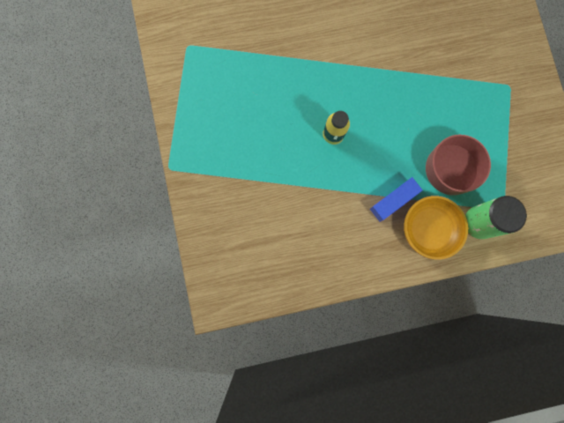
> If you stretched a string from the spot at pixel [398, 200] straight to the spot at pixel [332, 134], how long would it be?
Approximately 7.0 inches.
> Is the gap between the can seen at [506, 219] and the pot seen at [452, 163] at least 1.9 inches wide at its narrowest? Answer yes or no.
No.
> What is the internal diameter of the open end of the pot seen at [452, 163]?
Approximately 4.1 inches.
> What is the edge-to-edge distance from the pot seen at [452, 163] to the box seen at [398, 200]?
Approximately 1.2 inches.
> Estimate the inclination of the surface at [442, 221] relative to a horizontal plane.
Approximately 0 deg.
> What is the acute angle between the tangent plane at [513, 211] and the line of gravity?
Approximately 90 deg.
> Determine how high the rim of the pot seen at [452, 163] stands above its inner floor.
Approximately 2.0 inches.
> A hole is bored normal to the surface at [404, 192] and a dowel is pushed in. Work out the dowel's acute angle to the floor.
Approximately 90 deg.
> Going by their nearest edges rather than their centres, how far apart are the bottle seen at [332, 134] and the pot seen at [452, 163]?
Approximately 6.6 inches.
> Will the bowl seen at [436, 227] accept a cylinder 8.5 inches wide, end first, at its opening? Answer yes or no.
No.
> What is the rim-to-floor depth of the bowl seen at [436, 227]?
Approximately 1.1 inches.
